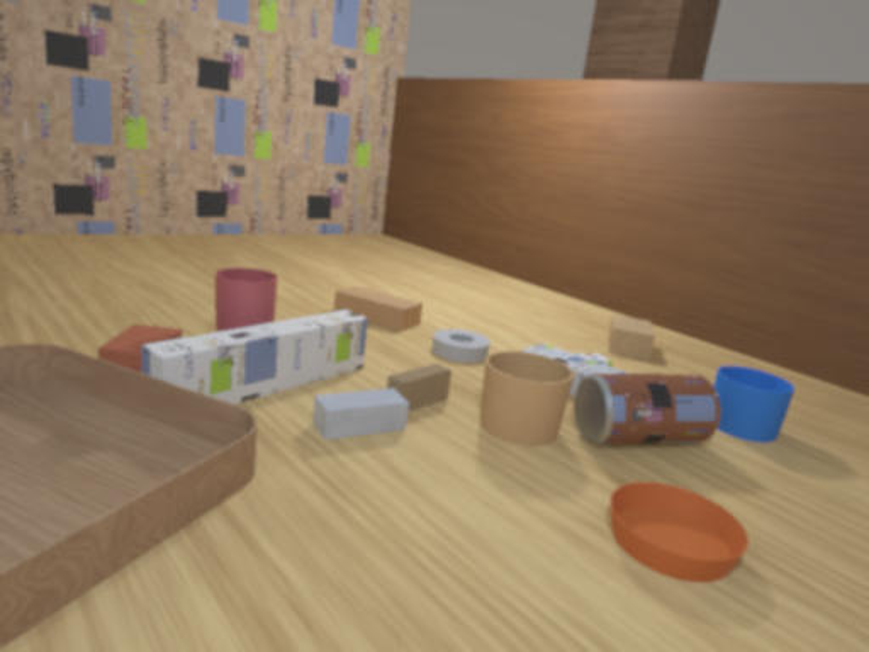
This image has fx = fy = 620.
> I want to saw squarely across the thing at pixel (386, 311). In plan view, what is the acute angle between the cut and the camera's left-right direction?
63 degrees
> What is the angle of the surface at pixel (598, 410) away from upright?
0 degrees
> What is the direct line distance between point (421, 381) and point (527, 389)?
11.0 cm
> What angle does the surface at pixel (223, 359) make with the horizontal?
90 degrees
